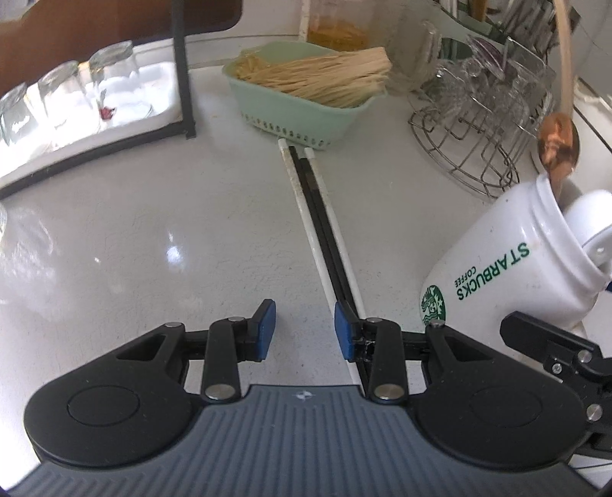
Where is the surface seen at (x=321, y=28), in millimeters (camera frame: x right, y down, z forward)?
(19, -253, 273)

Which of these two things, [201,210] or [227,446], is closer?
[227,446]

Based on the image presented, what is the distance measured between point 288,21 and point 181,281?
0.372 meters

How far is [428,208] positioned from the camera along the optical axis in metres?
0.247

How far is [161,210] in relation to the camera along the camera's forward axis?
20.6cm

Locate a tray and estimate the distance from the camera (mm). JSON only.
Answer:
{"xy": [143, 124], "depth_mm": 225}

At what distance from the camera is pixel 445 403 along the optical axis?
5.0 centimetres

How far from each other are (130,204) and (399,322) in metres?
0.227

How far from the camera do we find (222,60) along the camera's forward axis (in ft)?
1.136

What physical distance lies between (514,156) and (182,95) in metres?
0.447

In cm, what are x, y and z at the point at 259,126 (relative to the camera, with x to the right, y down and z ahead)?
(-4.5, -11.0, 25.9)

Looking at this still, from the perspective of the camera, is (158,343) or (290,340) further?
(290,340)

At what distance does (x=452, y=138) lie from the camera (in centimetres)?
32.1

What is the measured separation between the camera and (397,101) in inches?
13.81

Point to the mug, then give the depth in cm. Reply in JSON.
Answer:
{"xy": [508, 264], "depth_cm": 11.2}

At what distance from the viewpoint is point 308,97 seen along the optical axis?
230 mm

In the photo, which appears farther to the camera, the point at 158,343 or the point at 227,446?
the point at 158,343

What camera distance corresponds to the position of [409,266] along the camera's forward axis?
210 mm

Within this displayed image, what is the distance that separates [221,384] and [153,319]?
4.99 inches
